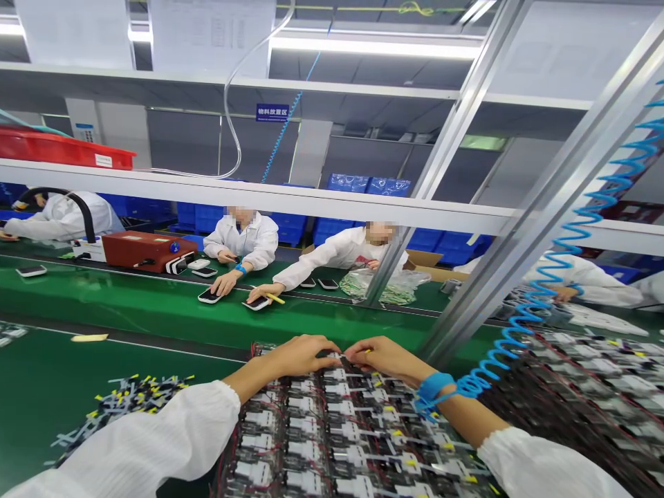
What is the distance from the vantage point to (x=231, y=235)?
42.79 inches

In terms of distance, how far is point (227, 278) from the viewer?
28.35 inches

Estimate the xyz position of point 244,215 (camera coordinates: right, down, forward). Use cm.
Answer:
(-41.1, -21.3, 96.5)

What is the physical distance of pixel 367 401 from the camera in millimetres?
364

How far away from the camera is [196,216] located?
11.119ft

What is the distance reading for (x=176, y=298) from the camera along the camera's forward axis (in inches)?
25.74

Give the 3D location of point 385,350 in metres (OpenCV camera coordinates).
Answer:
(0.077, 0.207, 0.360)

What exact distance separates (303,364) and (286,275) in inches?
18.23

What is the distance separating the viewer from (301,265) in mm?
846

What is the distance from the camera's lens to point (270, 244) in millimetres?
1003

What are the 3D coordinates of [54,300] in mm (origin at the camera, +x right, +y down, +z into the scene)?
(-1134, 283, 645)

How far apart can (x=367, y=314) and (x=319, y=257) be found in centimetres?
34.6

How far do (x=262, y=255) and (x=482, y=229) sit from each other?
75.6 cm

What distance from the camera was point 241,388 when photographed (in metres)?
0.259

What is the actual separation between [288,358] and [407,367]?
16.5 cm

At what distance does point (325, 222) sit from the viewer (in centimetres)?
383.1
